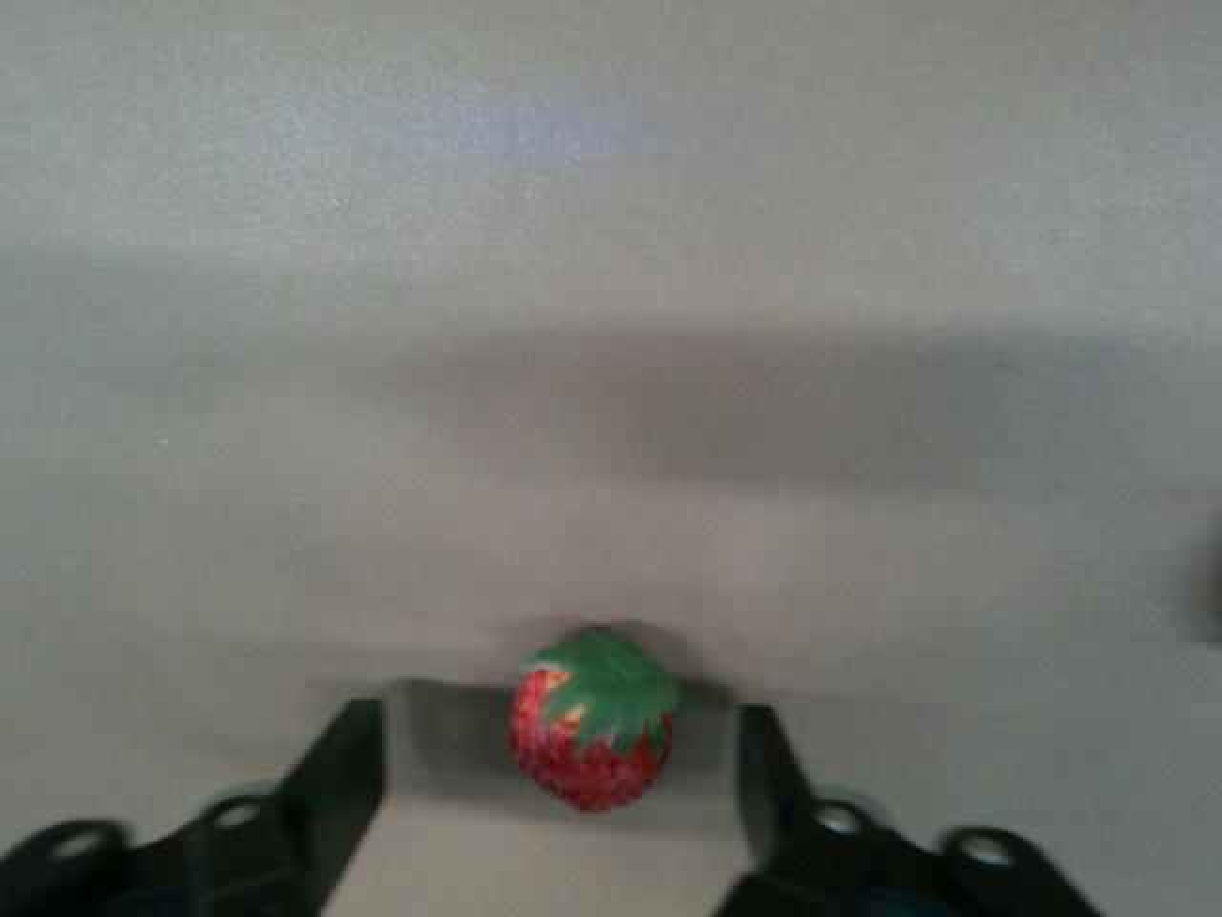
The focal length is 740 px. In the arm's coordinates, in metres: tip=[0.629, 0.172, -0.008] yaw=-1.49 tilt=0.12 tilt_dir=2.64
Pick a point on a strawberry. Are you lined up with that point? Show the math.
Strawberry: pixel (596, 702)
Going straight down, the gripper lands at: (567, 730)
Offset right in the image ≈ 0.009 m
Offset up in the image ≈ 0.021 m
Image right, in the arm's axes = (cos(yaw), sin(yaw)) = (cos(-1.49), sin(-1.49)) = (0.081, -0.997)
Image up, in the arm's axes = (-sin(yaw), cos(yaw)) = (0.997, 0.081)
Move = offset right · image right + offset up · image up = 0.009 · (0.081, -0.997) + 0.021 · (0.997, 0.081) = (0.022, -0.007) m
Goal = tip + move = (0.629, 0.172) + (0.022, -0.007) = (0.651, 0.165) m
Length of the move = √(0.022² + (-0.007)²) = 0.023 m
Lined up (within 0.02 m)? 0.023 ≥ 0.02, so no
